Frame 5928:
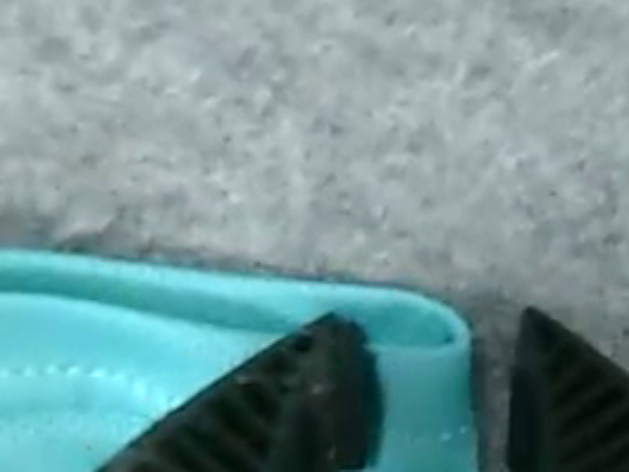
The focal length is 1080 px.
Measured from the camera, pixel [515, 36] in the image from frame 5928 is 10.6 centimetres away.
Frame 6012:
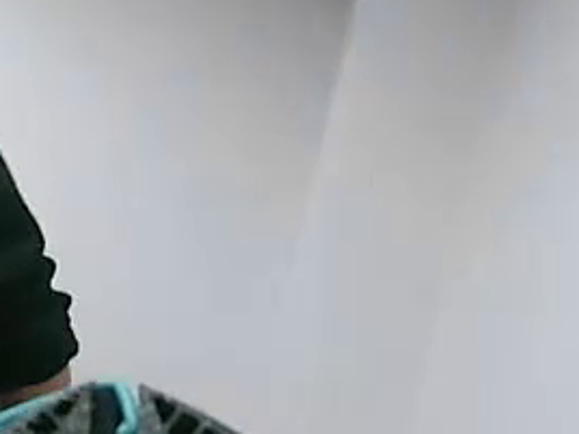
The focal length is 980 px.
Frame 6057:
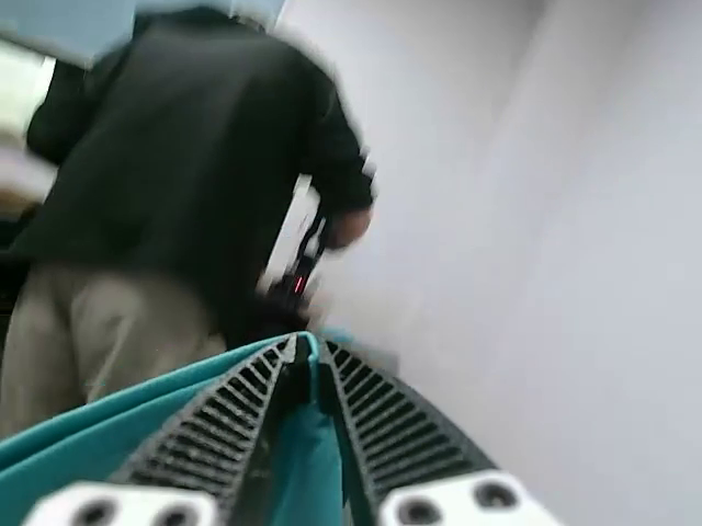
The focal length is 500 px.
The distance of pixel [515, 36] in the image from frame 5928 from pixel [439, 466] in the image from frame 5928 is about 4.9 centimetres.
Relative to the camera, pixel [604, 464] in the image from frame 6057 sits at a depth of 99.1 centimetres.
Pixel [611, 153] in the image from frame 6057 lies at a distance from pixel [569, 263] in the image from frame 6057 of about 30.5 centimetres.
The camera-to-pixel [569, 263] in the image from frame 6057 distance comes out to 128.4 centimetres.
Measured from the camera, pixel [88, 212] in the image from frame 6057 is 67.2 centimetres away.
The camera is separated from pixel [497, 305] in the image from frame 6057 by 147.7 centimetres.
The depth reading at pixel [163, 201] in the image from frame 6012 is 198.4 centimetres.
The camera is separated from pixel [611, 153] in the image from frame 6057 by 129.3 centimetres.
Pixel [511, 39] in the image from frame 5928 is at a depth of 10.6 centimetres.
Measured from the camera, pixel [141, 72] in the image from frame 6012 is 203.3 centimetres away.
